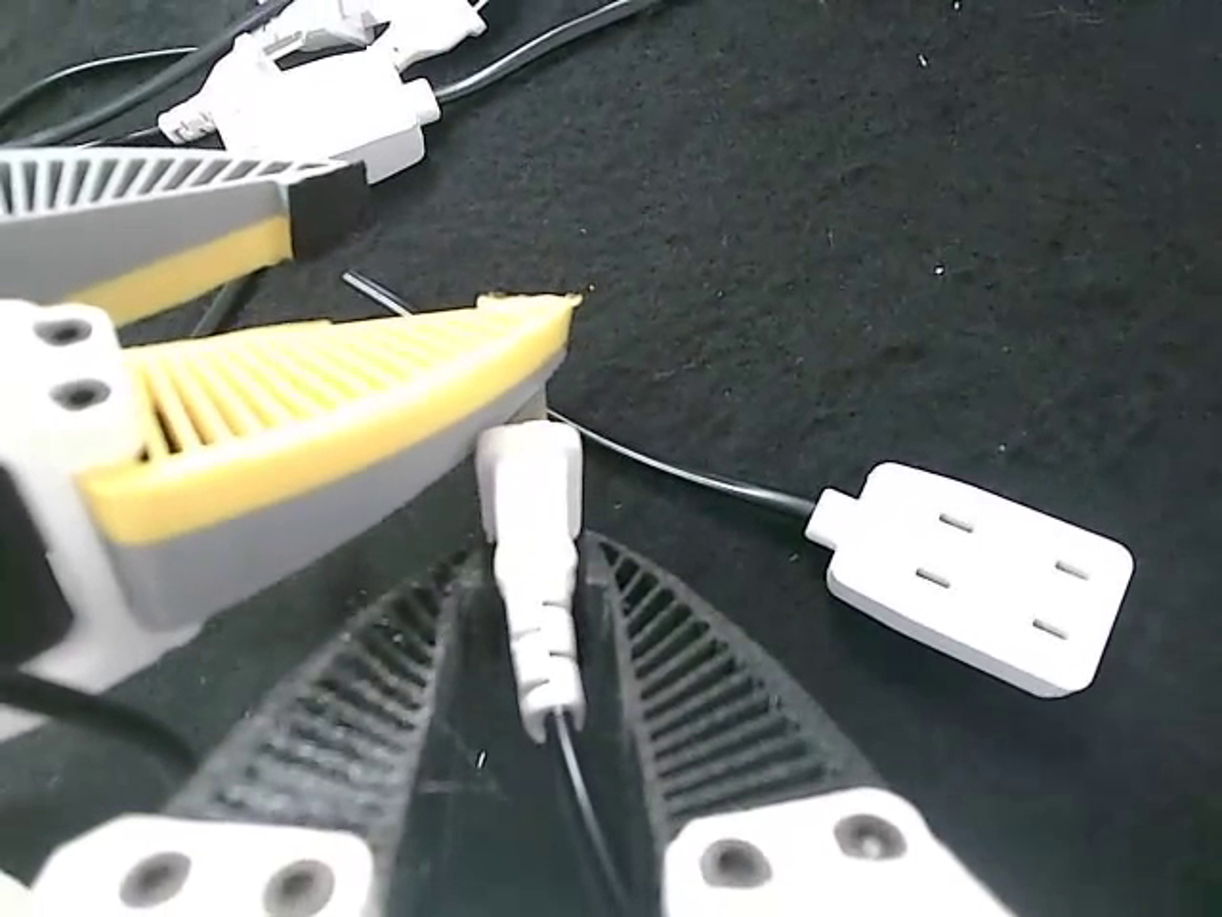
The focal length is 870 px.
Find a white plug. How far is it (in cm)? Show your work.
Location: (990, 581)
Edge pixels: (933, 646), (992, 494)
Size in pixels = sqrt((992 - 933)^2 + (646 - 494)^2) = 163 px
True size: about 3.1 cm
Depth = focal length * true size / size in pixels = 870 * 3.1 / 163 = 16.5 cm
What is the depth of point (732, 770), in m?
0.09
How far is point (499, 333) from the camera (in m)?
0.11
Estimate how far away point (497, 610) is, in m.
0.12
